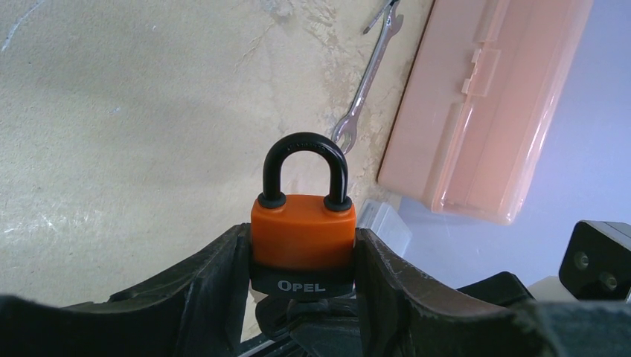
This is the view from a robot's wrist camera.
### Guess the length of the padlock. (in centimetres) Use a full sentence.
End to end, the padlock spans about 6.8 cm.

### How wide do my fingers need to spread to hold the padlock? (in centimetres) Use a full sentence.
The width across the padlock works out to 4.0 cm.

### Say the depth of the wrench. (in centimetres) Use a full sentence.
Measured from the camera, the wrench is 41.8 cm away.

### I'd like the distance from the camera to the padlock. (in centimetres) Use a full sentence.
The camera is separated from the padlock by 12.3 cm.

